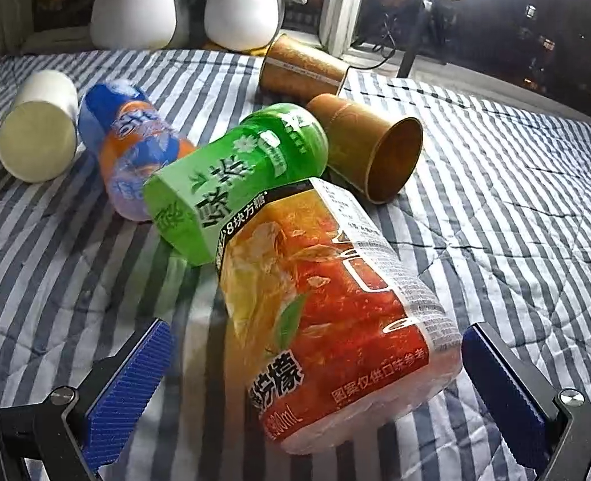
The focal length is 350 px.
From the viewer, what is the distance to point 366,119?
23.5 centimetres

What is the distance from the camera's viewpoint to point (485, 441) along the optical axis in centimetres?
14.9

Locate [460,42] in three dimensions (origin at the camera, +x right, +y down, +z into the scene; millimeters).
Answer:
(319, -384, 550)

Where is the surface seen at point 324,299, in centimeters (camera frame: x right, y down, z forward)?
(0.9, 1.8, 10.7)

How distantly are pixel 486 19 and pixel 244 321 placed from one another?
704mm

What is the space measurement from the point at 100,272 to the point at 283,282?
14.2cm

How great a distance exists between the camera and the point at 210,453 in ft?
0.450

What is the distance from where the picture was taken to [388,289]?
10.8 centimetres

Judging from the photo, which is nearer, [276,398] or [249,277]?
[276,398]

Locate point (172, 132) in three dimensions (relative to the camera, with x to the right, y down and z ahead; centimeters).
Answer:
(-7.9, -6.6, 20.5)

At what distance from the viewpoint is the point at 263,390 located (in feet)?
0.344

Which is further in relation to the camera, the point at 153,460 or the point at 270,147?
the point at 270,147

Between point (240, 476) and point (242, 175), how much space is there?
155mm

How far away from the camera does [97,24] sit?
0.413m

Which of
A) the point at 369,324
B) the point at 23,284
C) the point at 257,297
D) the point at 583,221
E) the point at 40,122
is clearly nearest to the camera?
the point at 369,324

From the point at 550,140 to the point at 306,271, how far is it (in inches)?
20.54

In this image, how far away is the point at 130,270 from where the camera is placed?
0.200 meters

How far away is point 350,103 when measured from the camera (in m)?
0.258

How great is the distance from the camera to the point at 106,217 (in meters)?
0.227

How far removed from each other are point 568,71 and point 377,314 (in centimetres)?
84.2

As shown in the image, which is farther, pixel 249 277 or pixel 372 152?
pixel 372 152

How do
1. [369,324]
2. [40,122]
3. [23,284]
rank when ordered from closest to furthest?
1. [369,324]
2. [23,284]
3. [40,122]

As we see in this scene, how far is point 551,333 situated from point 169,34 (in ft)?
1.954
